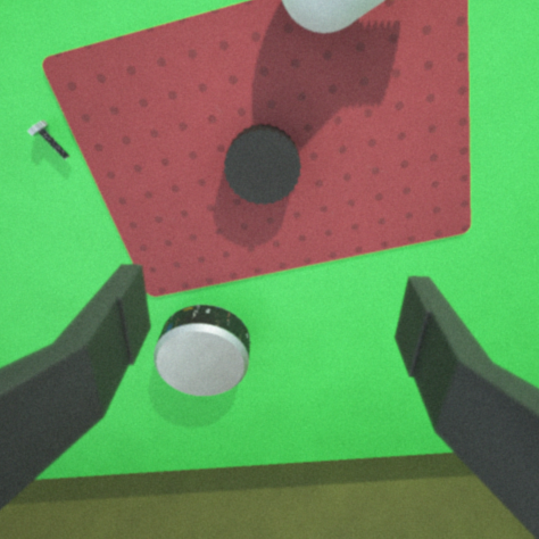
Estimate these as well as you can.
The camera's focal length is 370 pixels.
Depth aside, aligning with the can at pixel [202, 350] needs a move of 0.064 metres to the left and 0.174 metres down.
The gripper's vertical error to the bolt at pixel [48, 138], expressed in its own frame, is 0.003 metres up.
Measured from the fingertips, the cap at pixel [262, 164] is 0.167 metres away.
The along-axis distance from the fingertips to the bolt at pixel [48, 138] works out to 0.178 metres.
